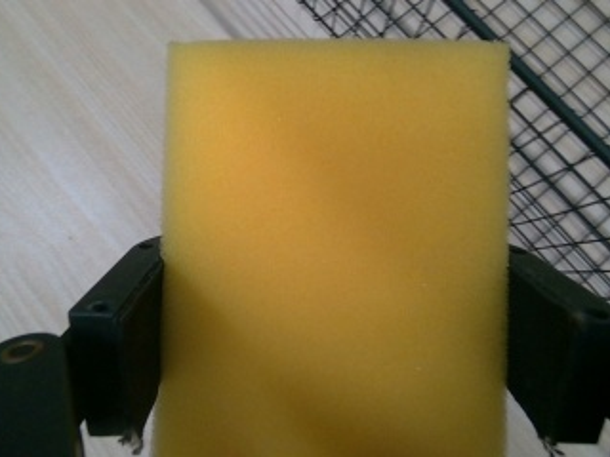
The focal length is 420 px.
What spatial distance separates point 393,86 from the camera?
0.07 meters

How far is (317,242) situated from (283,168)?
0.048 ft

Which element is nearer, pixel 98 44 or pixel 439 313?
pixel 439 313

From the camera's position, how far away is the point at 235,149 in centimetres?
7.4

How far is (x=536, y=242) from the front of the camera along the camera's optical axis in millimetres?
188

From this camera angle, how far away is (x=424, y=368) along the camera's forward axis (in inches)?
3.03

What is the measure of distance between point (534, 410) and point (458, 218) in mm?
37

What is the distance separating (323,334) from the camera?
7.6 cm

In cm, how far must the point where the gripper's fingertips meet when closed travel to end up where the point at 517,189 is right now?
12.3

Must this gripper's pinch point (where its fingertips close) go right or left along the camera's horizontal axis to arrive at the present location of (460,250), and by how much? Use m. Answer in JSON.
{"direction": "right", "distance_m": 0.025}

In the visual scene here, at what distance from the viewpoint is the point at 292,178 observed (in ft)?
0.24

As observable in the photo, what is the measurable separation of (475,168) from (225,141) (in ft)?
0.15

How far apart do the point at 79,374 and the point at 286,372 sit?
3.5 centimetres

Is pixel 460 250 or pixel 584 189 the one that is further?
pixel 584 189

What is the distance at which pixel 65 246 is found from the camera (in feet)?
0.61

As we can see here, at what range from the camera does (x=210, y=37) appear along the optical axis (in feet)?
0.65

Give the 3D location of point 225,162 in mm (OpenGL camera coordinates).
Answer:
(-14, 12, -74)

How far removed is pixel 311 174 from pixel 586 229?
0.553 feet

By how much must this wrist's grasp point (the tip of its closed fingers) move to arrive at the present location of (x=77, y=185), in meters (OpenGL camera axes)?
(-0.110, 0.027, -0.076)

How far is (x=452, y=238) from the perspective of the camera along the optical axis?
77mm

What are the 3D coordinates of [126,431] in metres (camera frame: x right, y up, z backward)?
(-0.030, -0.034, -0.068)

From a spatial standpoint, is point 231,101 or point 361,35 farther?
point 361,35

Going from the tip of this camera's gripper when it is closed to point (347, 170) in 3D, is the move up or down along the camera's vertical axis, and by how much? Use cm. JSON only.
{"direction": "up", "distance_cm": 1.7}

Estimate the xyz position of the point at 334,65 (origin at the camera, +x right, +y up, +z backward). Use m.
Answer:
(0.005, 0.029, -0.074)

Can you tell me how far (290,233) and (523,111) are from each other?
167mm
